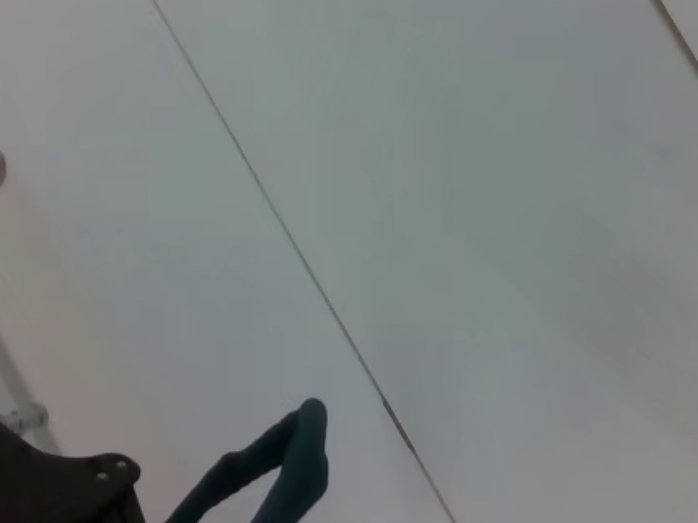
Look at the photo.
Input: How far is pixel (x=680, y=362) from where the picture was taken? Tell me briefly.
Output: Relative to the camera, pixel (x=680, y=362) sits at a depth of 55.1 cm.
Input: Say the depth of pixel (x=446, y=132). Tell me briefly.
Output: Seen from the camera, pixel (x=446, y=132) lies at a depth of 60.4 cm.
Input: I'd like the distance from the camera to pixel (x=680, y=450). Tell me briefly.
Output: Pixel (x=680, y=450) appears at a camera distance of 57.6 cm.
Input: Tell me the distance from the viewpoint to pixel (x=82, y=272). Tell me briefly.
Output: The distance between the lens and pixel (x=82, y=272) is 104.1 cm.
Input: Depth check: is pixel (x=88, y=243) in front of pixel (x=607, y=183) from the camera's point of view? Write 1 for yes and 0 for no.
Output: 0
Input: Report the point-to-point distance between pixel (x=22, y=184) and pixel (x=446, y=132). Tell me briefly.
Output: From pixel (x=22, y=184) to pixel (x=446, y=132) it is 60.5 cm.
